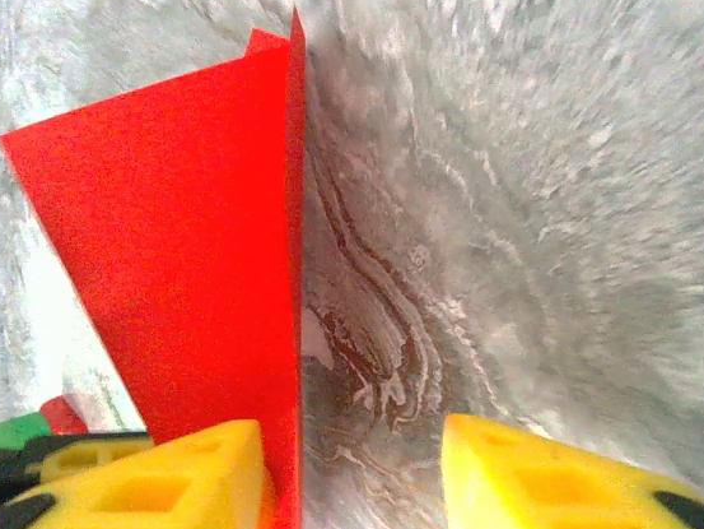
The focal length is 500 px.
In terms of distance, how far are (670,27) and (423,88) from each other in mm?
51

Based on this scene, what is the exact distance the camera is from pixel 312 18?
0.141 meters

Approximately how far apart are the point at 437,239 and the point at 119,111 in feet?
0.284

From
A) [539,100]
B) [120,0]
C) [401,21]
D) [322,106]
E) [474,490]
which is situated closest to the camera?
[474,490]

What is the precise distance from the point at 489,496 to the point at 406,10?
0.105 metres

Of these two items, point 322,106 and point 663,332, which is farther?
point 322,106

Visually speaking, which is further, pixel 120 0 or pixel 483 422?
pixel 120 0

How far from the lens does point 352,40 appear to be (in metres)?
0.131

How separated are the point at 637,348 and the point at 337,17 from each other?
0.109 m

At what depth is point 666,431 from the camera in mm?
90

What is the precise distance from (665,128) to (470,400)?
7.1 centimetres

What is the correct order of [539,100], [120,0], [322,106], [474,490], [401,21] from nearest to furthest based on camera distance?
1. [474,490]
2. [539,100]
3. [401,21]
4. [322,106]
5. [120,0]

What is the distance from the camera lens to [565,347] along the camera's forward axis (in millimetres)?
101

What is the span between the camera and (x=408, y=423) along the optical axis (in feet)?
0.442

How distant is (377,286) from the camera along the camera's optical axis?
0.447 ft

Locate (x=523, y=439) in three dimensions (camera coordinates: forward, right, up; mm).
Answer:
(80, 27, -28)

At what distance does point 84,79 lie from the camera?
0.907ft

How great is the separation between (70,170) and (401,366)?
0.328ft

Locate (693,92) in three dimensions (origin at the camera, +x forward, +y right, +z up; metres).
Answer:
(0.080, 0.056, 0.028)

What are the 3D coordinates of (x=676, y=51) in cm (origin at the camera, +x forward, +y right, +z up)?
(8.1, 5.4, 3.5)

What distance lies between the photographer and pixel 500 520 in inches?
2.44

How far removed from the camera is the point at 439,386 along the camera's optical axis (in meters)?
0.125
